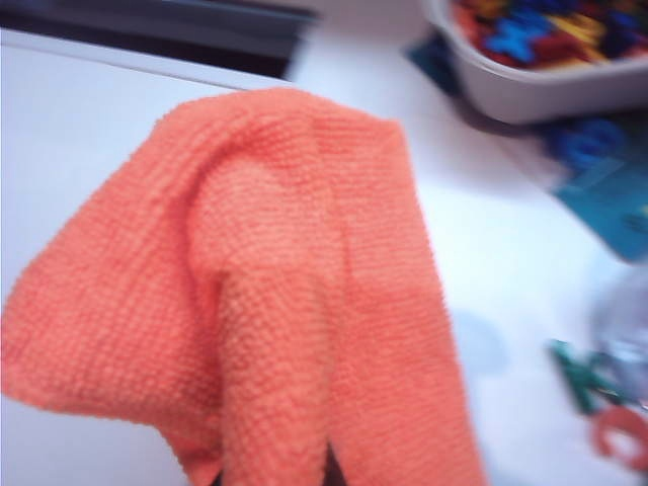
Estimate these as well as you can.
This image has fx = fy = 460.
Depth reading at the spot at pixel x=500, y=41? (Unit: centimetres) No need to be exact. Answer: 25 centimetres
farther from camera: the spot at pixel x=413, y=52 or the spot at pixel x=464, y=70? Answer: the spot at pixel x=413, y=52
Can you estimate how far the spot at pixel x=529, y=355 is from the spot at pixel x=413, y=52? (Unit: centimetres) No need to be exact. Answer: 20 centimetres
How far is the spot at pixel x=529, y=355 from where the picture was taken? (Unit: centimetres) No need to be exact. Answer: 21 centimetres
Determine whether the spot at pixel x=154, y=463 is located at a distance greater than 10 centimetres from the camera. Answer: yes
